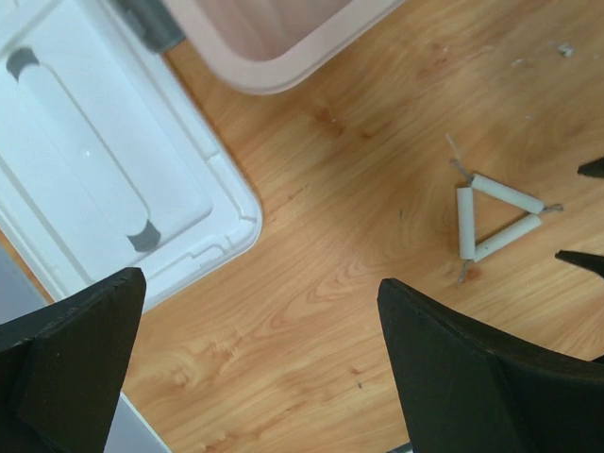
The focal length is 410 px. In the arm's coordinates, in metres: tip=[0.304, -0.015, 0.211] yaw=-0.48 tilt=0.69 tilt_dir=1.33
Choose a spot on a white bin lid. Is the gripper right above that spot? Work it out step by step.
White bin lid: pixel (80, 160)
Spot straight below the gripper: (308, 205)
Offset right in the picture: about -0.203 m
Offset up in the picture: about 0.033 m
Picture right, in the arm's axes = (cos(yaw), sin(yaw)) = (cos(-0.48), sin(-0.48)) = (0.887, -0.462)
Picture up, in the arm's axes = (-sin(yaw), cos(yaw)) = (0.462, 0.887)
Move = offset right * picture right + offset up * picture up = -0.203 * (0.887, -0.462) + 0.033 * (0.462, 0.887) = (-0.165, 0.123) m
New position = tip + move = (0.304, -0.015) + (-0.165, 0.123) = (0.139, 0.108) m
Length of the move = sqrt((-0.165)^2 + 0.123^2) = 0.206 m
Lined up (within 0.02 m)? 0.206 >= 0.02, so no
